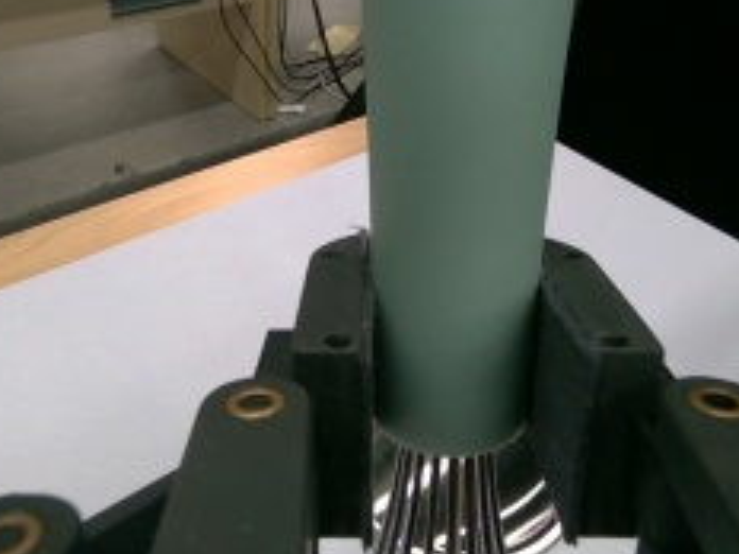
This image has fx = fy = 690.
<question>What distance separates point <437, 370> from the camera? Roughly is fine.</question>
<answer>4 inches</answer>
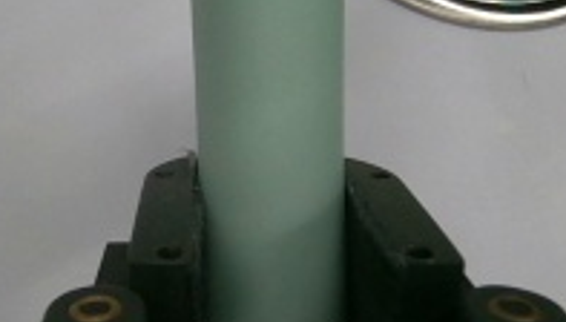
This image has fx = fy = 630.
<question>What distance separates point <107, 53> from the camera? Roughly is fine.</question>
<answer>7 inches</answer>
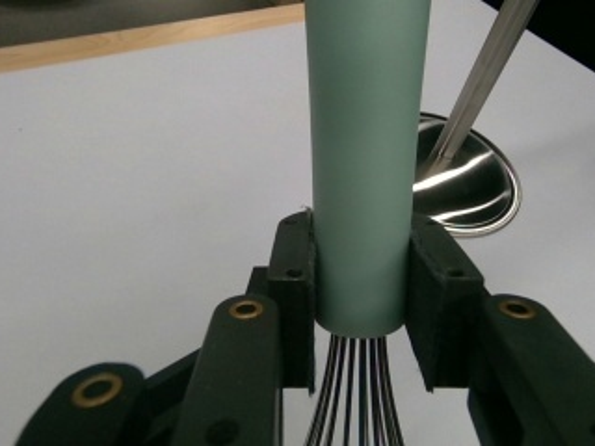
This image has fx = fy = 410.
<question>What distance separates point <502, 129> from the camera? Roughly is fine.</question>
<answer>15 inches</answer>
